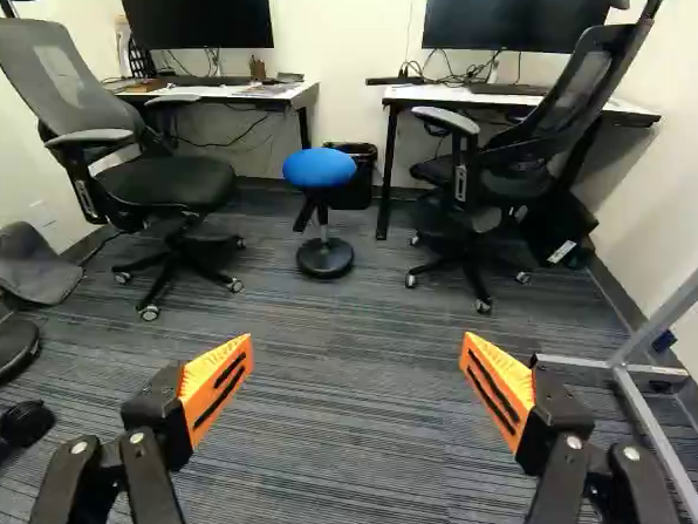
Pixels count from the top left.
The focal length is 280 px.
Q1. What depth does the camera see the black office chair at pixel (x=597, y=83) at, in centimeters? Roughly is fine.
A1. Depth: 84 cm.

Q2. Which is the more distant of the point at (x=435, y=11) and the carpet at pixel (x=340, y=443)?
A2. I'd go with the point at (x=435, y=11).

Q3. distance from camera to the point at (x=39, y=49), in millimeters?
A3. 932 mm from the camera.

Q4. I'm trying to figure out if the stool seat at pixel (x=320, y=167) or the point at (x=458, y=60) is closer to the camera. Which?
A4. The stool seat at pixel (x=320, y=167) is nearer.

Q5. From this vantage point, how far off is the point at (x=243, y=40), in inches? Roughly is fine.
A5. Around 62 in.

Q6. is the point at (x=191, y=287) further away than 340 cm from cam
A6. No

